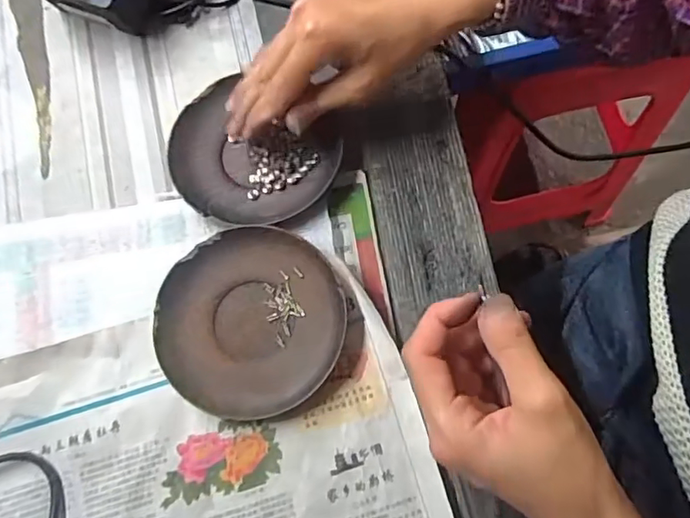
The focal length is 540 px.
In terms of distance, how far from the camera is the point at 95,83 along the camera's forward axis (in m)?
0.411

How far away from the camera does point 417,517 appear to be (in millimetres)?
316

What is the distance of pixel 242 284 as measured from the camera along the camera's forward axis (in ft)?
1.164

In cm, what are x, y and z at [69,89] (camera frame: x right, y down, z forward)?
(-20.2, -12.5, 40.9)

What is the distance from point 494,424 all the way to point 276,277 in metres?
0.173

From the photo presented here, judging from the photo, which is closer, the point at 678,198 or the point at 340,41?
the point at 340,41

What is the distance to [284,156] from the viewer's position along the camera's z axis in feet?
1.238

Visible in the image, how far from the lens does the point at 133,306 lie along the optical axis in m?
0.362

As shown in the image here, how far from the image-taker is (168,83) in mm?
414

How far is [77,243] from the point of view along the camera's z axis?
1.236 feet

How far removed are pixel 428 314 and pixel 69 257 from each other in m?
0.256

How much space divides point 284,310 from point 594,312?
0.262m

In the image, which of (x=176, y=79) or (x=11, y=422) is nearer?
(x=11, y=422)

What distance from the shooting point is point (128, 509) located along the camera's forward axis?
0.330 m

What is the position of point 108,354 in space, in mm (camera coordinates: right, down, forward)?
(-150, 61, 352)

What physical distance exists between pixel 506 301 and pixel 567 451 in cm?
7.1

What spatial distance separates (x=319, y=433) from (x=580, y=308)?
9.88 inches

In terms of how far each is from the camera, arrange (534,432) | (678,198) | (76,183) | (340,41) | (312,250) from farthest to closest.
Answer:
(678,198) → (76,183) → (312,250) → (340,41) → (534,432)

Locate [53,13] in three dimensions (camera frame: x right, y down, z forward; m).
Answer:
(-0.223, -0.188, 0.428)

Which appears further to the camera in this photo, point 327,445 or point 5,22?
point 5,22

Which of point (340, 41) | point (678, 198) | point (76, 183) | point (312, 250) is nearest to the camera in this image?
point (340, 41)

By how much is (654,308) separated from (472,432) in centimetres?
23.4

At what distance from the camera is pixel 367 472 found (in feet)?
1.064
